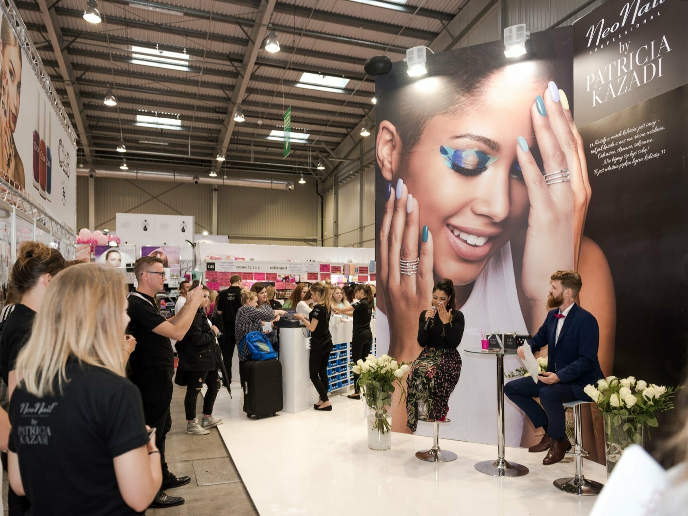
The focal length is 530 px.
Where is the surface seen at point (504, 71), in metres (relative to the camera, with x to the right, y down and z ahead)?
(1.46, -1.69, 4.79)

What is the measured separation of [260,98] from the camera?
45.9 feet

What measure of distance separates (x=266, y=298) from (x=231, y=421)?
2015mm

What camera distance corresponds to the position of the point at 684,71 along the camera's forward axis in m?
3.37

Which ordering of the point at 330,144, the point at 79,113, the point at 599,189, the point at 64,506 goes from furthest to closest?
the point at 330,144
the point at 79,113
the point at 599,189
the point at 64,506

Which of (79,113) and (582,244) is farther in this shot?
(79,113)

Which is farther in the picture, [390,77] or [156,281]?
[390,77]

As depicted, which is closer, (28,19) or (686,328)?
(686,328)

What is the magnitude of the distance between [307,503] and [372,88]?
37.4ft

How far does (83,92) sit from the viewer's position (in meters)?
13.7

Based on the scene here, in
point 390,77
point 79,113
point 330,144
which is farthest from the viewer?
point 330,144

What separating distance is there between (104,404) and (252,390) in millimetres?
4559

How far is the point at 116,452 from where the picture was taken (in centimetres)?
129

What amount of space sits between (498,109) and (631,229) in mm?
1633

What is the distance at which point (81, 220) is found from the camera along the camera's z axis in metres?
19.7

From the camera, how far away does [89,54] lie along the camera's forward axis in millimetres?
11322

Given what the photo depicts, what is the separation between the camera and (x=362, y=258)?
15437mm

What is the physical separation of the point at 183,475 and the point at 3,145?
2.86 m

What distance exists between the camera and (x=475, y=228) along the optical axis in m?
4.90

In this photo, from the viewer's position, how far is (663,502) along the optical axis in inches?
22.7

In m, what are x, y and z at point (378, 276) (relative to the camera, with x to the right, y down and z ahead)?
(0.35, 0.19, 5.40)

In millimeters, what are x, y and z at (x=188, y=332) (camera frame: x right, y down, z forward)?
(-1345, 650, 4655)

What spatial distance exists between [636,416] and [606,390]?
0.22 m
